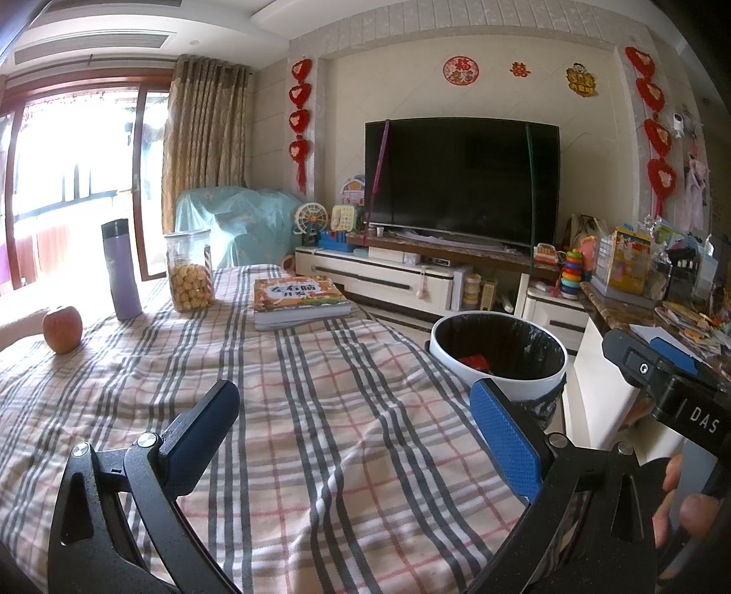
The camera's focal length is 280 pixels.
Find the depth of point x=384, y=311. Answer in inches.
67.1 inches
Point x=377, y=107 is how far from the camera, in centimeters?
170.2 centimeters
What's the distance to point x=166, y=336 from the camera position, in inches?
15.1 inches
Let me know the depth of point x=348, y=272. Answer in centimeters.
179.3 centimeters
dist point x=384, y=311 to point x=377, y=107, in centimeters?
147.8 centimeters
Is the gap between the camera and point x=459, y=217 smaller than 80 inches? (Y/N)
Y
